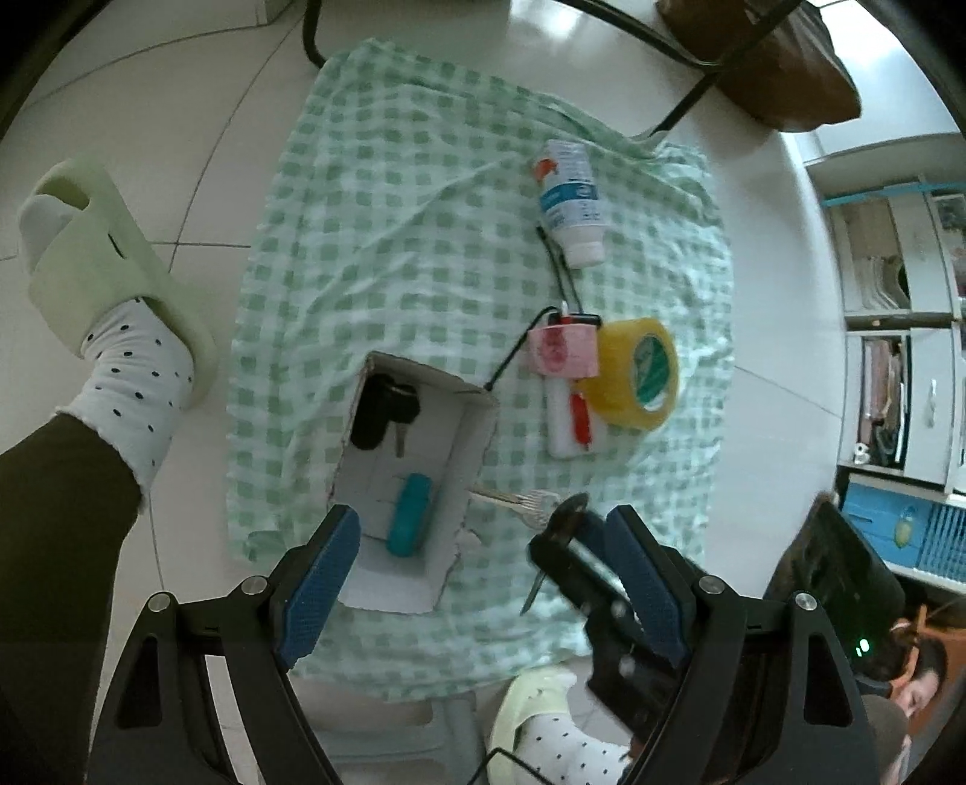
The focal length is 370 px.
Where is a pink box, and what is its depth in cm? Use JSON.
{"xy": [565, 349], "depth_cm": 29.9}
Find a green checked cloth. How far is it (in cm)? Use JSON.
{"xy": [392, 240], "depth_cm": 30.5}
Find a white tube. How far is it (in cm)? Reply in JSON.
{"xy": [571, 198], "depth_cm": 31.1}
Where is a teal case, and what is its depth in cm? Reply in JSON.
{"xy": [410, 513], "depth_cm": 31.2}
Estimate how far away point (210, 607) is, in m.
0.064
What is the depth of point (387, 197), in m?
0.300
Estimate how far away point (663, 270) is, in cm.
40.6
